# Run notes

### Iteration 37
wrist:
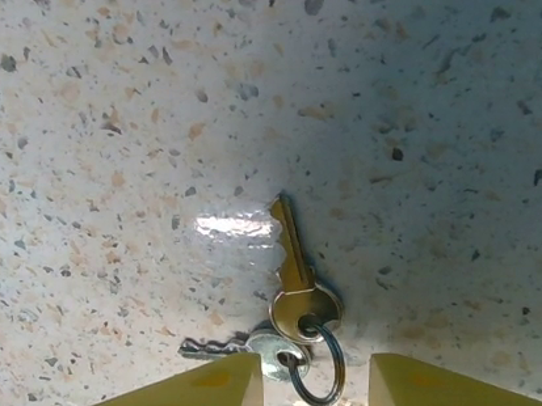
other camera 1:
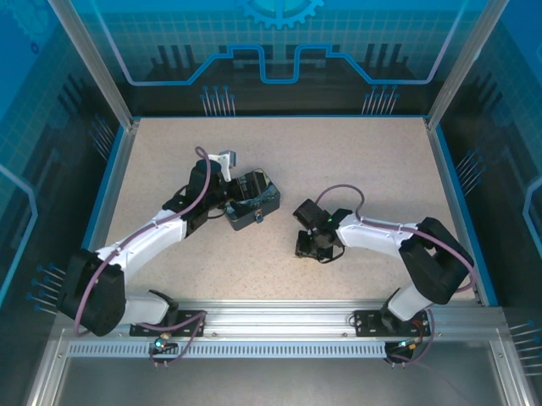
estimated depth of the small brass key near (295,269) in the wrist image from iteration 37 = 96mm.

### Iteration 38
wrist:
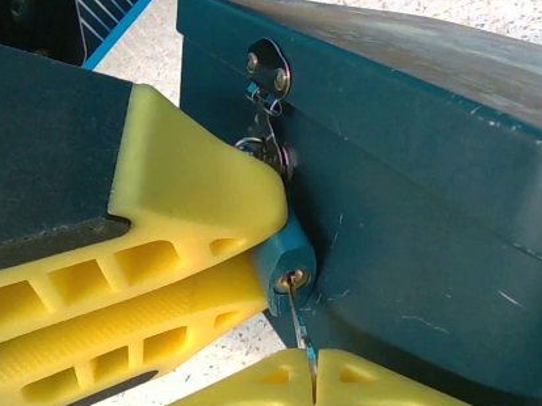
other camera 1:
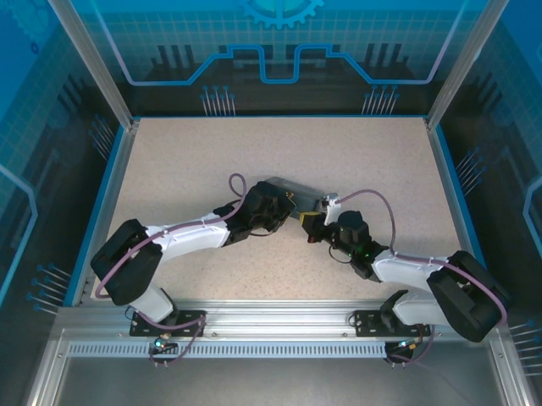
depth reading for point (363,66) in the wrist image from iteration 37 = 79mm.
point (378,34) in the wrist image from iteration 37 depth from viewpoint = 77mm.
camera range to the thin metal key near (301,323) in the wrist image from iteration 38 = 113mm.
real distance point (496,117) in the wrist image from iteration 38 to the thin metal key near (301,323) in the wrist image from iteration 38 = 66mm.
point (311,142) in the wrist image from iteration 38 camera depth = 107mm.
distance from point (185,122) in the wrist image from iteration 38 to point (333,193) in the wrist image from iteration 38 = 32mm.
